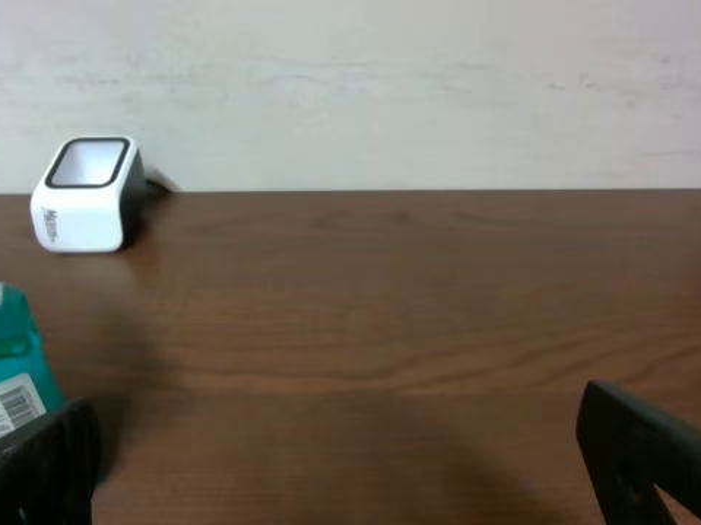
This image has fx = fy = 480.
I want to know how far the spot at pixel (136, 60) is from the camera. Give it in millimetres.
514 mm.

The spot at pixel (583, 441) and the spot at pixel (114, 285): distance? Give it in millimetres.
411 mm.

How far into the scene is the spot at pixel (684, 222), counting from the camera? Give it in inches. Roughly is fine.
21 in.

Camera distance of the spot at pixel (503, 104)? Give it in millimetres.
554 mm.

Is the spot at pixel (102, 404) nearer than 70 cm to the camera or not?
Yes.

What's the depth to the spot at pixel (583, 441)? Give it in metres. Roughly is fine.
0.10 m.

